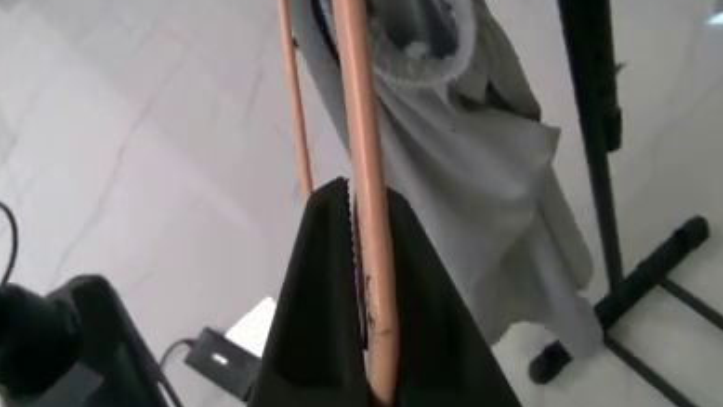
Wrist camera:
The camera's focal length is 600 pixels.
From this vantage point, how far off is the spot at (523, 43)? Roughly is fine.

Estimated at 1.5 metres.

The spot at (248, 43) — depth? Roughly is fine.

Looks like 2.0 metres.

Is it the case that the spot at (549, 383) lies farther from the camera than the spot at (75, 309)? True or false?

true

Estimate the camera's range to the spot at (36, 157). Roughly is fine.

Depth: 2.2 metres.

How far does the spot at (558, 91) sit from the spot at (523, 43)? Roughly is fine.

I get 0.2 metres.

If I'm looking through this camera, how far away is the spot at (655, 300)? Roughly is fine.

It's 1.1 metres away.

